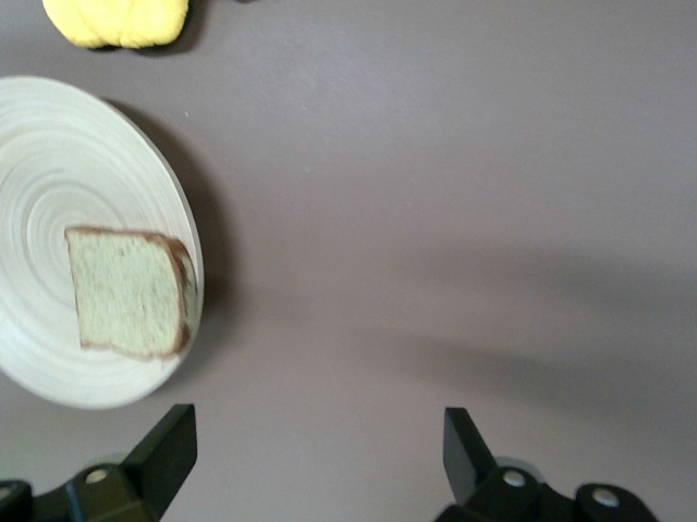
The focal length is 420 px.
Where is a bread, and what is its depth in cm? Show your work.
Pixel: (134, 277)
Edge pixels: (127, 231), (143, 357)
Size in the image = √((143 − 127)² + (357 − 231)²) = 127 px
True size ≈ 10.9 cm
Distance = focal length × true size / size in the image = 420 × 10.9 / 127 = 36.0 cm
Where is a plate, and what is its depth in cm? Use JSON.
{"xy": [78, 165], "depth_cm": 37.2}
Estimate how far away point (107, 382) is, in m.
0.41
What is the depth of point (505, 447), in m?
0.35
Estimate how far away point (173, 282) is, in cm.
32.8
